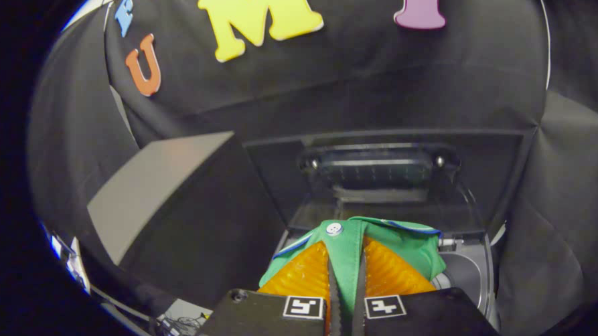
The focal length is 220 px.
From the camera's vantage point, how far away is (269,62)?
21.53 inches

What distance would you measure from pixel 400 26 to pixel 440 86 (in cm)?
22.0

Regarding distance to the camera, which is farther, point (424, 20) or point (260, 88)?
point (260, 88)

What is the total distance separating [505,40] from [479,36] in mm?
75

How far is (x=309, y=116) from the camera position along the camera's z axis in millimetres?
637

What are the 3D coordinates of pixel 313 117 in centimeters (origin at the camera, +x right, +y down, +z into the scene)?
(3.9, -17.4, 63.6)

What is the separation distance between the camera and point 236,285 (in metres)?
0.34

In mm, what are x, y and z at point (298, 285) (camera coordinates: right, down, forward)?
(-4, 68, 93)

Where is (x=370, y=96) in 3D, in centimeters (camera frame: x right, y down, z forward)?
(19.1, -22.6, 54.0)

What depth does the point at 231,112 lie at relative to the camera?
0.70 metres

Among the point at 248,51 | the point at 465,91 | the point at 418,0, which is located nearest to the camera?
the point at 418,0

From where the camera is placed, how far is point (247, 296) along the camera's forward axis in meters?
0.07

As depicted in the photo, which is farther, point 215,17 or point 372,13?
point 215,17

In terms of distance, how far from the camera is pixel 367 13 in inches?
14.81

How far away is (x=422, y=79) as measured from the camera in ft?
1.49

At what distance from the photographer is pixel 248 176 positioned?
41.8cm

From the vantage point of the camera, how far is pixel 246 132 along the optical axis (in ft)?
2.45

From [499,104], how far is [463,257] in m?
0.46

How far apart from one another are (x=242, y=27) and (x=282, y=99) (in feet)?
0.96

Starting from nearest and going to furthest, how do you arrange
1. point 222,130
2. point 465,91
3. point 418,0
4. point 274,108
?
point 418,0 → point 465,91 → point 274,108 → point 222,130

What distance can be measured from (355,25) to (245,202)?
53.2cm

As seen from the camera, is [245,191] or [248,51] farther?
[248,51]

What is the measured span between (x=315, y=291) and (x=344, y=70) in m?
0.57
